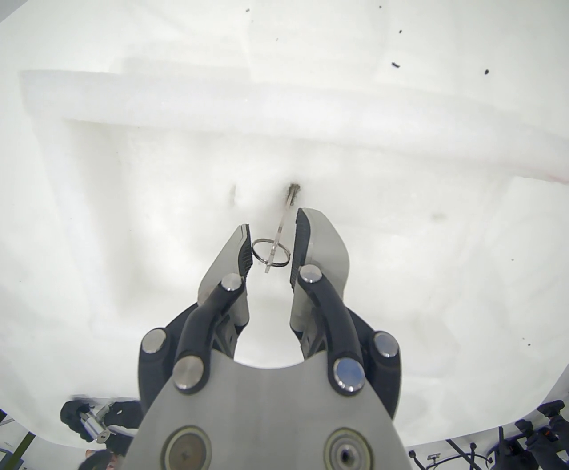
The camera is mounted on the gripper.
1. camera to the key @ [278, 232] distance pls
I need it in centimetres. No need to be exact. Say it as you would aloud.
fifteen centimetres
2. camera to the spot at pixel [210, 80] distance pls
I need it in centimetres. No need to be exact. Say it as you would aloud.
twelve centimetres
3. camera to the spot at pixel [294, 59] distance pls
I need it in centimetres. No need to be exact. Say it as you would aloud.
eleven centimetres
